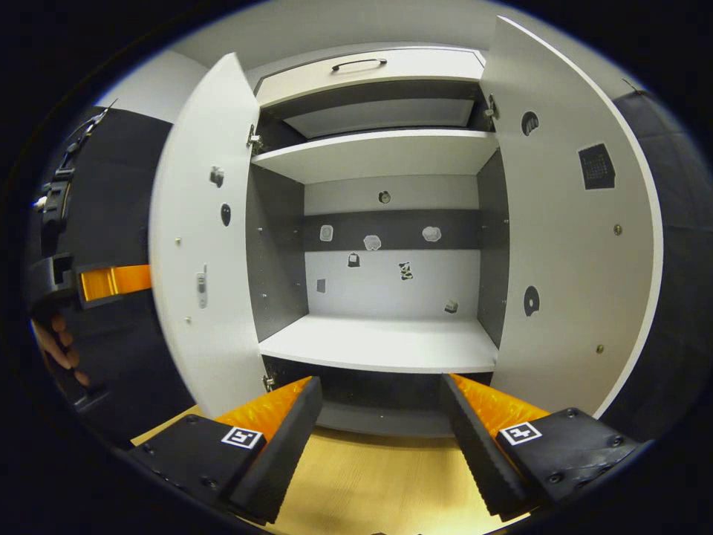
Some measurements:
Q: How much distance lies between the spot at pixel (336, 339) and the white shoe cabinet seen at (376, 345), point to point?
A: About 91 millimeters apart.
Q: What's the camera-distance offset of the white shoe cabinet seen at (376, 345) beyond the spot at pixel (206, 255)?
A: I'd say 107 millimeters.
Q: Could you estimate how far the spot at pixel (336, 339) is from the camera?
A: Around 485 millimeters.
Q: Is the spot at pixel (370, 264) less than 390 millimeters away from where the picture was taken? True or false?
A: false
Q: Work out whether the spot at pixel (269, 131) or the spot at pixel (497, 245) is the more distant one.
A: The spot at pixel (269, 131) sits farther back.
